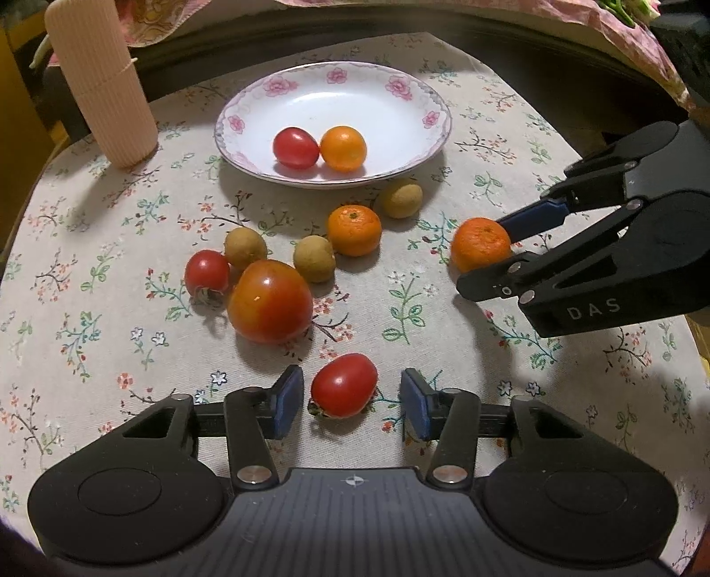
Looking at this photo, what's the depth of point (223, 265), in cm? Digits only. 17.6
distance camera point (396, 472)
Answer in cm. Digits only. 6.2
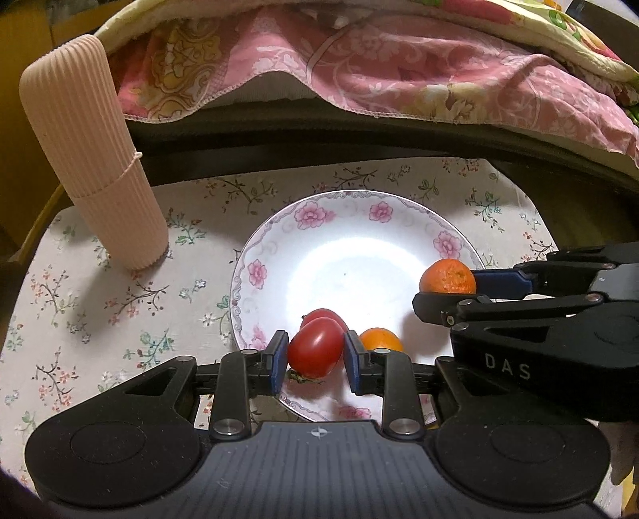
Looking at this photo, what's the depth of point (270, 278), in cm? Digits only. 21.4
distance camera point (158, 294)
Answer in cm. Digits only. 21.6
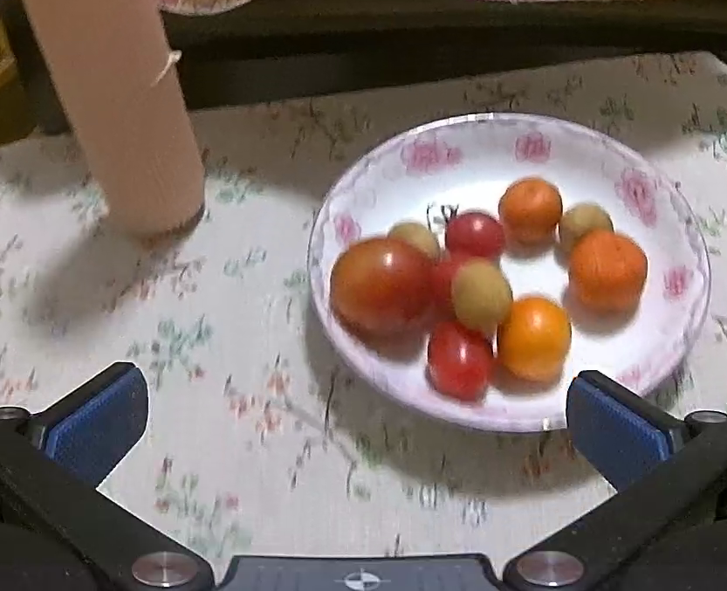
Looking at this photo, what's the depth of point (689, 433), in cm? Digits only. 9.4
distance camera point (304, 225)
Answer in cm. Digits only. 35.1
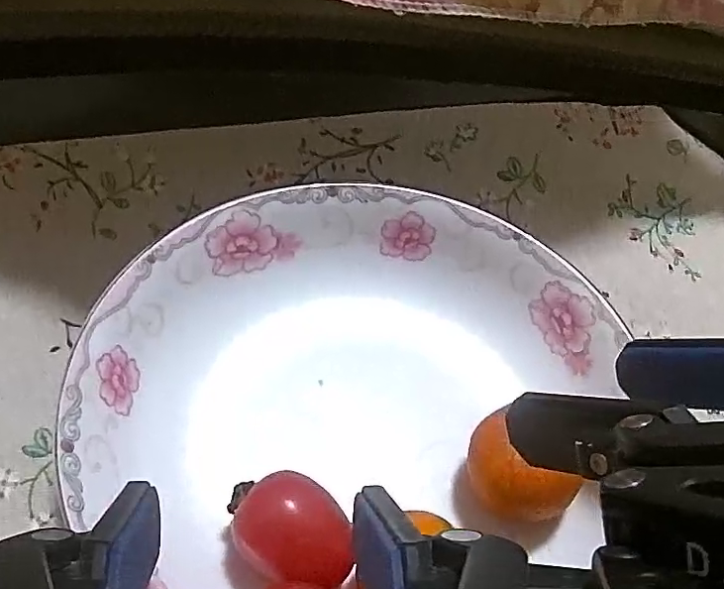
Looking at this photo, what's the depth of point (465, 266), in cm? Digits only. 26.3
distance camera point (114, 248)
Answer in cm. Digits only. 27.2
